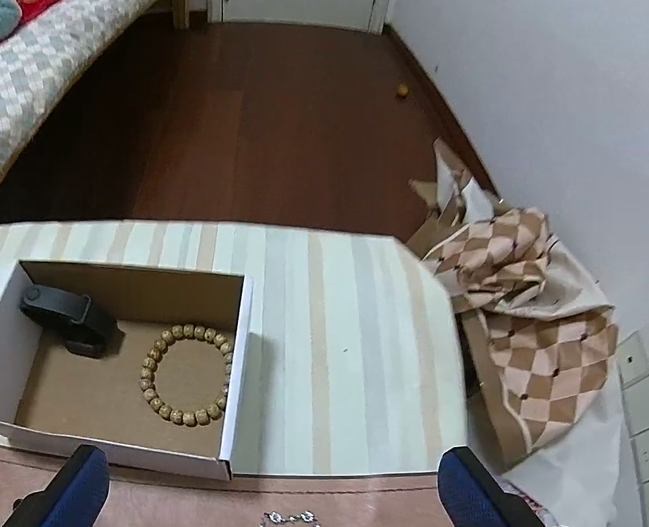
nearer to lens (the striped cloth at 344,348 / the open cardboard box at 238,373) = The open cardboard box.
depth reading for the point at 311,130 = 1.299 m.
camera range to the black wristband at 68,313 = 0.244 m.
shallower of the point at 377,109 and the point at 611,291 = The point at 611,291.
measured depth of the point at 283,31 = 1.900 m.
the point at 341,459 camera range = 0.262 m.
